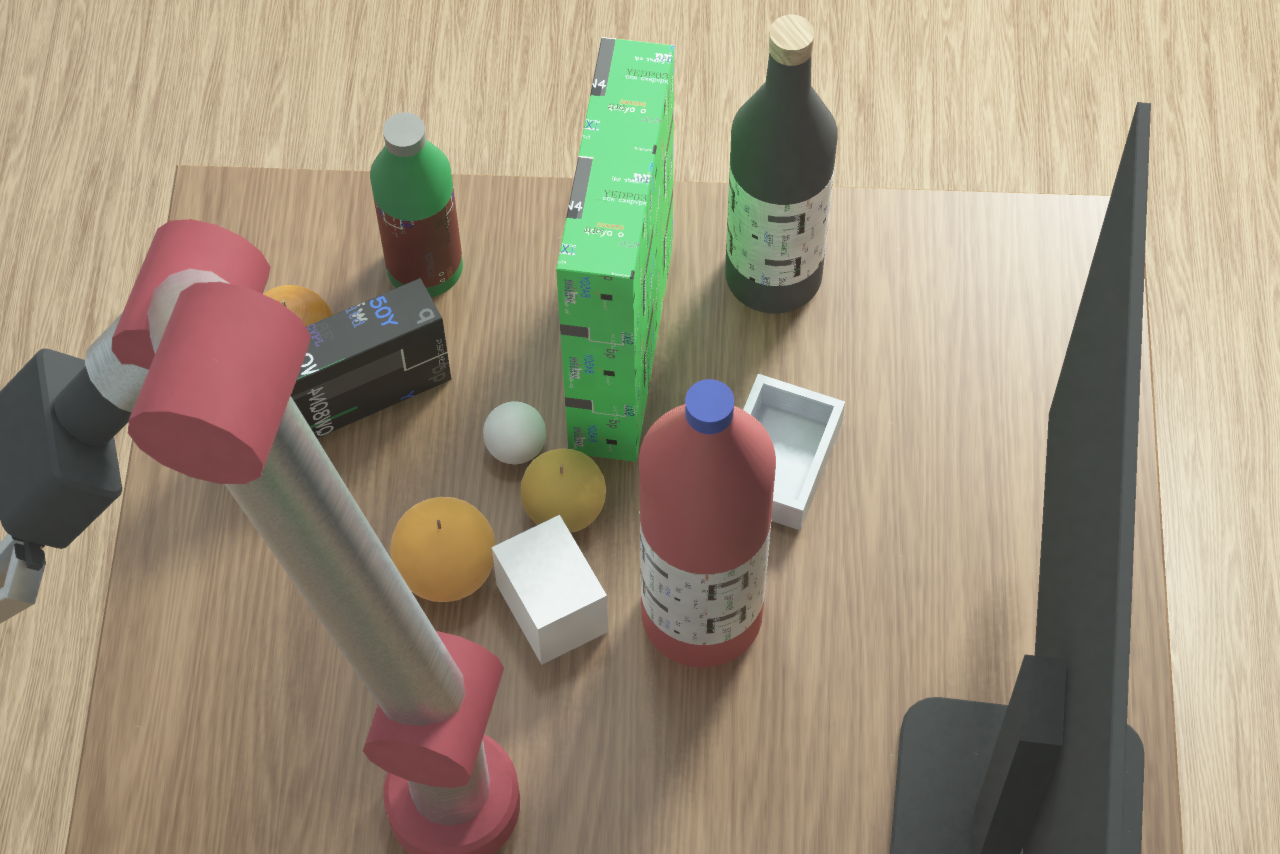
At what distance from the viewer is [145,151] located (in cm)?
283.8

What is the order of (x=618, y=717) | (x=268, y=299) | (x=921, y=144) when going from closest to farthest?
(x=268, y=299), (x=618, y=717), (x=921, y=144)

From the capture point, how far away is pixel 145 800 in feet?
5.67

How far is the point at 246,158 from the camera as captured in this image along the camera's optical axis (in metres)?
2.83

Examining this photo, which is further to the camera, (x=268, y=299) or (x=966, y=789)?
(x=966, y=789)

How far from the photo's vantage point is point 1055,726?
145.0 cm

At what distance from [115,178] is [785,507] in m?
1.28

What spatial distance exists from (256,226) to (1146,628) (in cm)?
75.2

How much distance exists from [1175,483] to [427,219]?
109.4 centimetres

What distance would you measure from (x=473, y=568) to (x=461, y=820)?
0.18 m

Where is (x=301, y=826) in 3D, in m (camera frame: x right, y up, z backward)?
(-0.234, -0.277, -1.718)

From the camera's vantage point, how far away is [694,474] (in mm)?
1551

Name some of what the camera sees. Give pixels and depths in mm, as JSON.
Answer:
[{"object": "box", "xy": [617, 247], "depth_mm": 1639}]

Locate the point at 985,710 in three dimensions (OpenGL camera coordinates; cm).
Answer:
(24.3, -19.9, -174.5)

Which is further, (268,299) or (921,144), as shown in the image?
(921,144)

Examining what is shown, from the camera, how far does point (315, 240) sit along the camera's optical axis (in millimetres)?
1950

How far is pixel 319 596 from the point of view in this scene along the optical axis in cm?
138.4

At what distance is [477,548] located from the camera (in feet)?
5.75
